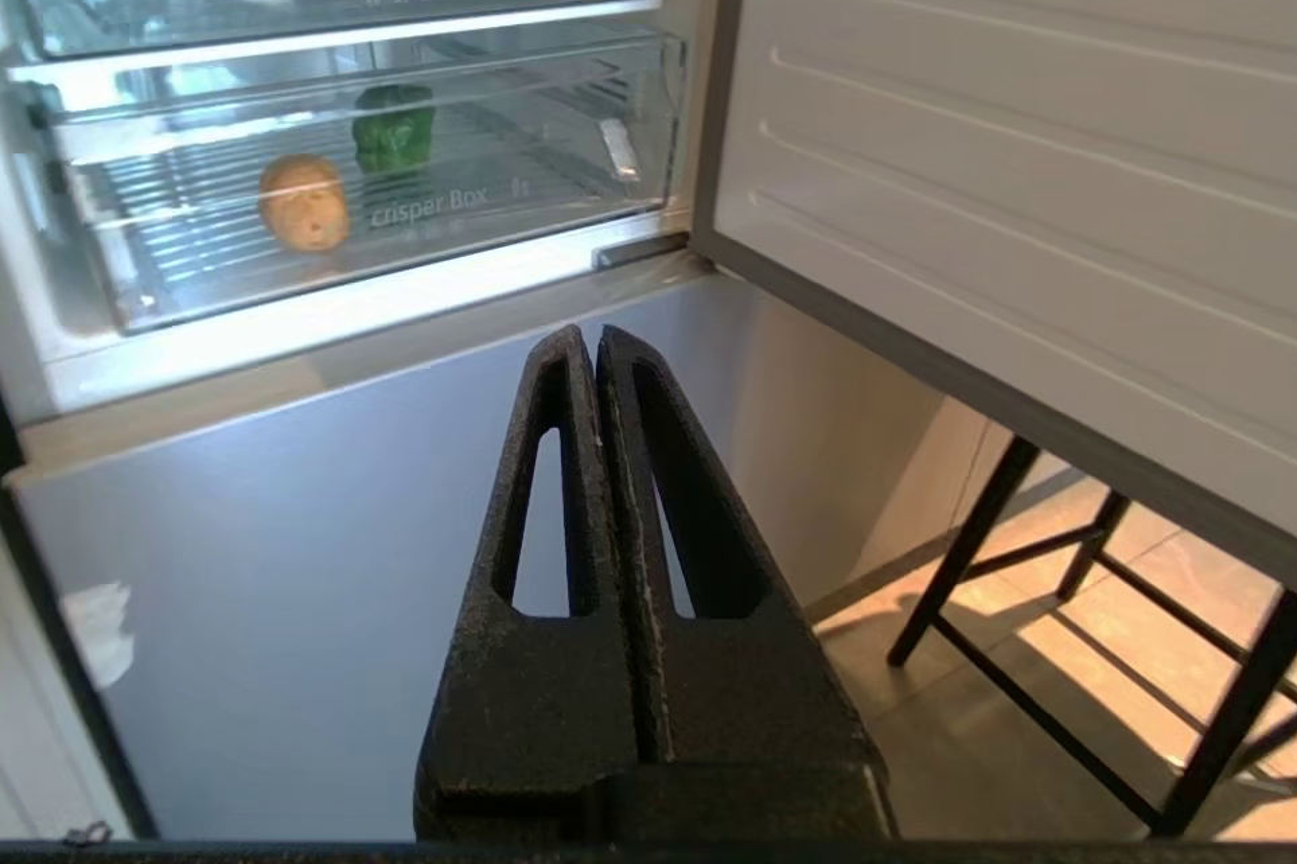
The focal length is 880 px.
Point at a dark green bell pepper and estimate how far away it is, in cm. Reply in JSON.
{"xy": [393, 135], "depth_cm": 63.9}
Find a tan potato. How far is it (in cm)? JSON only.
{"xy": [304, 206], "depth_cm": 62.2}
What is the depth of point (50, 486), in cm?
54.1
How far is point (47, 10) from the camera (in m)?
0.497
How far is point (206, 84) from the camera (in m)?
0.560
